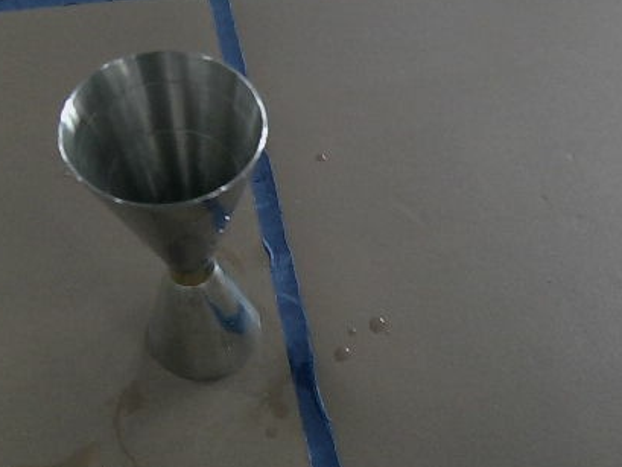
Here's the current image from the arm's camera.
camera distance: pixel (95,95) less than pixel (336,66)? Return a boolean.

True

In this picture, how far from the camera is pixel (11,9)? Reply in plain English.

Judging by eye, pixel (11,9) is 0.351 meters from the camera.

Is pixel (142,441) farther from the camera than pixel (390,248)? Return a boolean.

False

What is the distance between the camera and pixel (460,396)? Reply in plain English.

Seen from the camera, pixel (460,396) lies at a depth of 0.259 meters.

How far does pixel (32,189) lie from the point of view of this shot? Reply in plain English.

The distance between the lens and pixel (32,189) is 0.298 meters.

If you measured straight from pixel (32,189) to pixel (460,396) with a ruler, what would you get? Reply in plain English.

The 3D distance between pixel (32,189) and pixel (460,396) comes to 0.191 meters.

